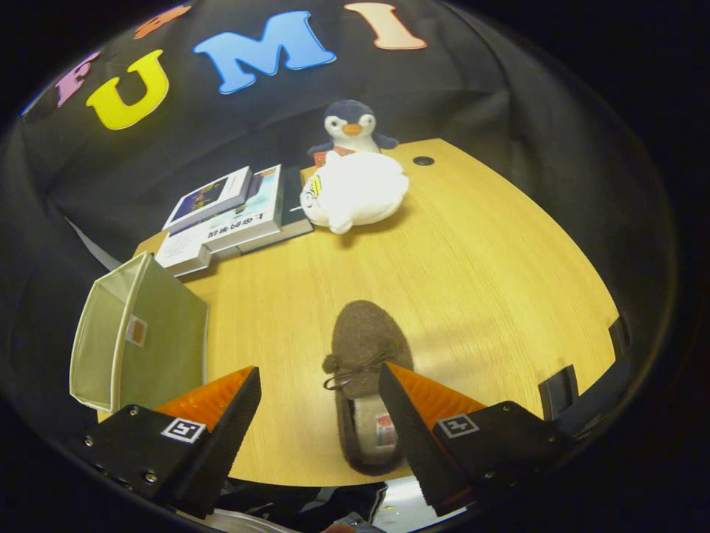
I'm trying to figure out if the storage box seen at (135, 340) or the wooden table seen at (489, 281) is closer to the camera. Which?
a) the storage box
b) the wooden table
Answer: a
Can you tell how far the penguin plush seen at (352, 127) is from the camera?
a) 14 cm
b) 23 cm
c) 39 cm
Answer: c
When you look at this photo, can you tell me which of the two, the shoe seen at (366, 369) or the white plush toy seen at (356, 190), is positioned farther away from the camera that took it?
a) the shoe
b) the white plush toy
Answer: b
